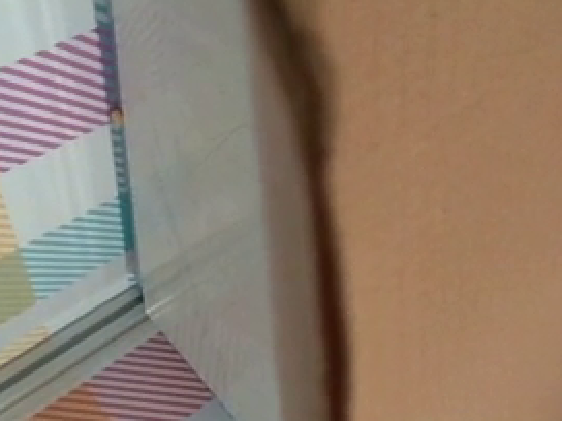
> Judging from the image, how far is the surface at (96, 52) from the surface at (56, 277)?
0.229 m
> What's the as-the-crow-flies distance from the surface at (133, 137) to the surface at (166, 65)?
0.105 m
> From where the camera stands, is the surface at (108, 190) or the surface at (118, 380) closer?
the surface at (108, 190)
